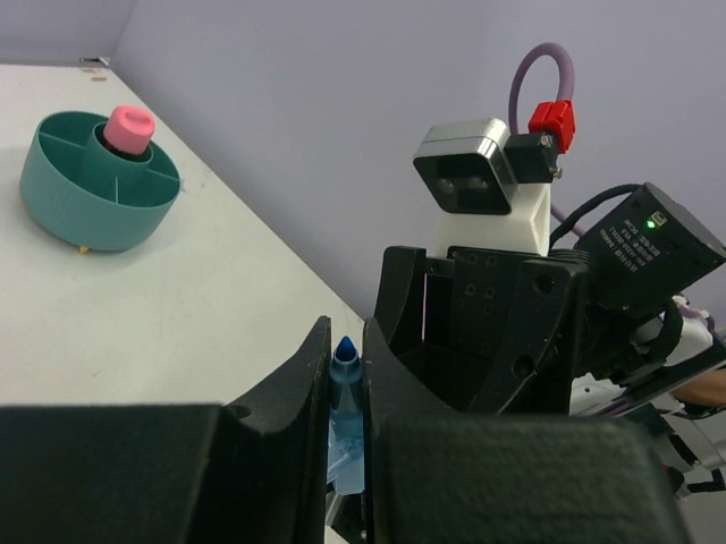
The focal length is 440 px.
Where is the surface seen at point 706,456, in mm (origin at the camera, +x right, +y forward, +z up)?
(549, 714, -295)

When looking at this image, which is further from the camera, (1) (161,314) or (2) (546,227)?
(1) (161,314)

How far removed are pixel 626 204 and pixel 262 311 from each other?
0.503m

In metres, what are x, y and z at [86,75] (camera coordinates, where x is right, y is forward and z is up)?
(-0.453, 0.699, 0.320)

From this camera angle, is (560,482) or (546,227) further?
(546,227)

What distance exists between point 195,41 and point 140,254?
0.411 m

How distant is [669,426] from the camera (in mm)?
744

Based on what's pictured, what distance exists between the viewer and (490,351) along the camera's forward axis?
19.9cm

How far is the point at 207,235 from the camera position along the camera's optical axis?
0.656 metres

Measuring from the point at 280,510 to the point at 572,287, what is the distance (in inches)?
5.61

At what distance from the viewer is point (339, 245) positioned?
794mm

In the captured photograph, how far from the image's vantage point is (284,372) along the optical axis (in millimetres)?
98

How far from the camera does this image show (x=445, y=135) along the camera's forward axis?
0.201 metres

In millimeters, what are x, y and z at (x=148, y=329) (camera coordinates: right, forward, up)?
(-249, 493, -60)

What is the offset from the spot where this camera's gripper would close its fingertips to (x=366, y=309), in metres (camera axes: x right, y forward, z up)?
(0.002, 0.676, -0.040)

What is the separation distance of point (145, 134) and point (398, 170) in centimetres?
37.8

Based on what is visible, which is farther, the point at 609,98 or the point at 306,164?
the point at 306,164

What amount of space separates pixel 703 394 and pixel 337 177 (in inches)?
27.45

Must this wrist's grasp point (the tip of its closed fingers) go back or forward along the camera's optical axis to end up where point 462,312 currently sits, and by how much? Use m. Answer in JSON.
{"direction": "forward", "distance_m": 0.059}

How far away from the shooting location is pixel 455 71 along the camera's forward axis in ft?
2.076

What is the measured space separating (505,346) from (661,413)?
731 millimetres

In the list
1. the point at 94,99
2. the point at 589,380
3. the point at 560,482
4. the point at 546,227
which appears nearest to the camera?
the point at 560,482

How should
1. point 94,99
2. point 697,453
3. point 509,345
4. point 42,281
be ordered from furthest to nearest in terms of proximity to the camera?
1. point 697,453
2. point 94,99
3. point 42,281
4. point 509,345

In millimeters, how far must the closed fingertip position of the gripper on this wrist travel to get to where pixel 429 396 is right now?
66

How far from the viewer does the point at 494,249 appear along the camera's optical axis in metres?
0.211

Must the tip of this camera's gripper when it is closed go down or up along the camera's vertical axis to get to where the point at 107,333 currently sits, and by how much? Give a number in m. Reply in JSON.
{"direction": "down", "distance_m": 0.037}

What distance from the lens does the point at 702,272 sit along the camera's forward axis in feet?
0.709
